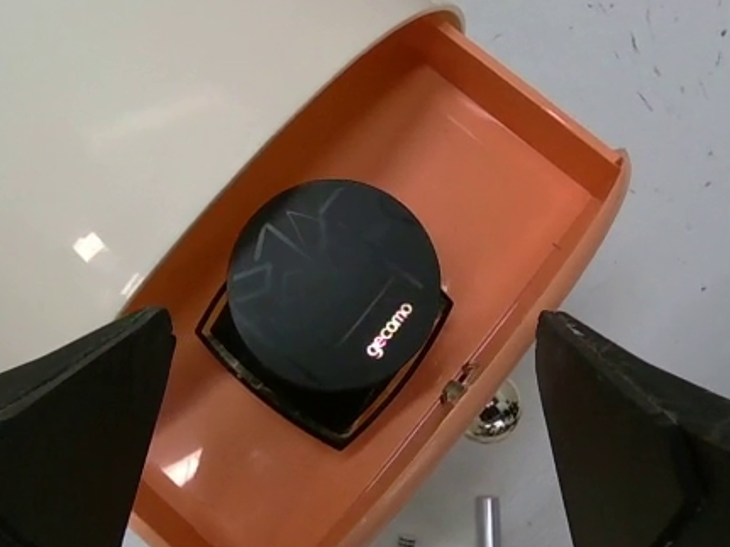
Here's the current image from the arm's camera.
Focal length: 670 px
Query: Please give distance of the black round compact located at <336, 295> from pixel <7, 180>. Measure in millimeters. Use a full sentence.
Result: The real-world distance between the black round compact located at <336, 295> and pixel <7, 180> is approximately 91 millimeters.
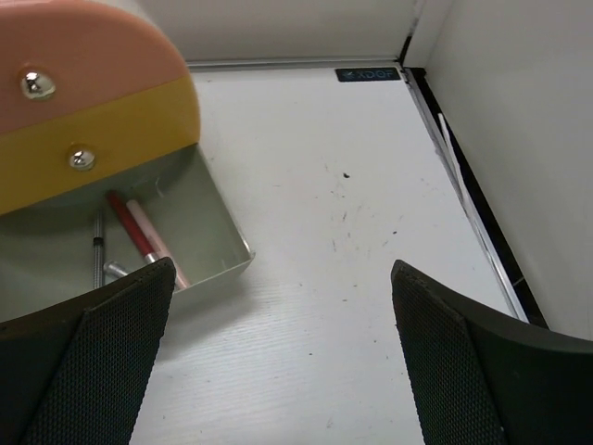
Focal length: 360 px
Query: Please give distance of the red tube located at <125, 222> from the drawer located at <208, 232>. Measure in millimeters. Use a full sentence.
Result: The real-world distance between the red tube located at <125, 222> and the drawer located at <208, 232> is approximately 97 millimeters.
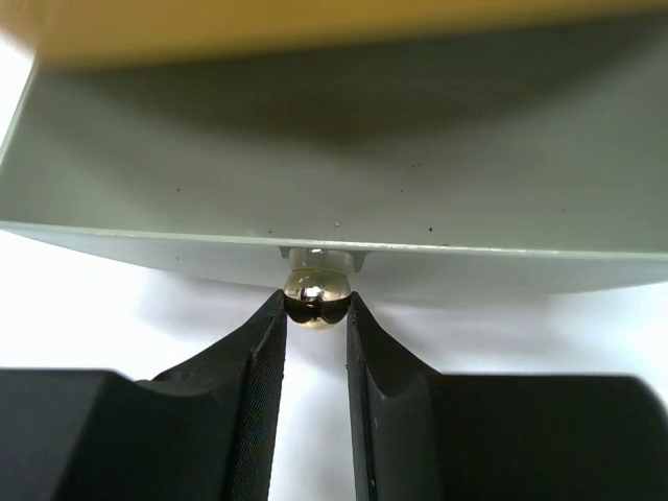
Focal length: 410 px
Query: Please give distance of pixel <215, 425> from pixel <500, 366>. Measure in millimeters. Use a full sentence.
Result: The real-world distance between pixel <215, 425> and pixel <500, 366> is approximately 151 millimeters.
